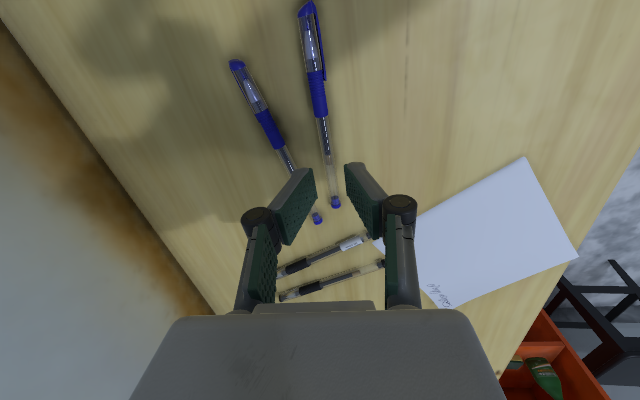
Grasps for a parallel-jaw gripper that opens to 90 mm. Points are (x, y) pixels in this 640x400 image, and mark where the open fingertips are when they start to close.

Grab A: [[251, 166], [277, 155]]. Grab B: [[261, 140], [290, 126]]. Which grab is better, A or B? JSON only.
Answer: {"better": "B", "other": "misses"}

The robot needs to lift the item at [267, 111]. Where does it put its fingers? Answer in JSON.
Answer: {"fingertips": [[257, 135], [278, 104]]}

